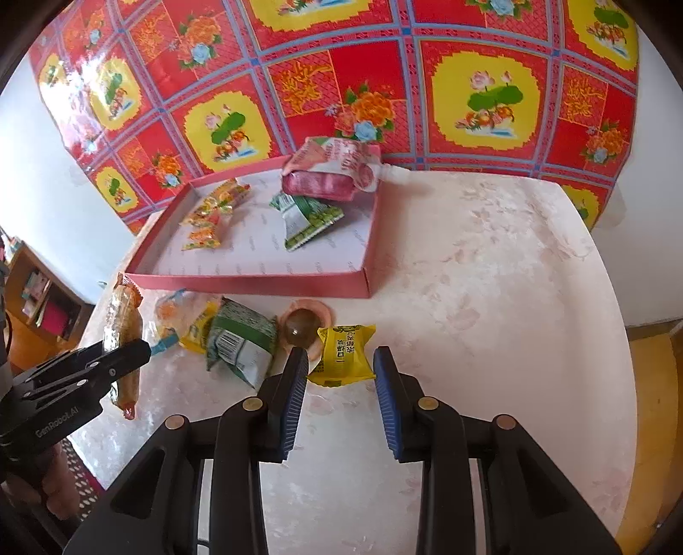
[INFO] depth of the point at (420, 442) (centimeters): 6.3
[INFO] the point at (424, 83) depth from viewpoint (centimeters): 18.3
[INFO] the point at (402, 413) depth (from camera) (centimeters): 7.2
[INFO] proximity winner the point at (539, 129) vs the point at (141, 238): point at (539, 129)
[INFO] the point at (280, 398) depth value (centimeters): 7.9
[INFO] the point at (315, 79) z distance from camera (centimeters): 19.6
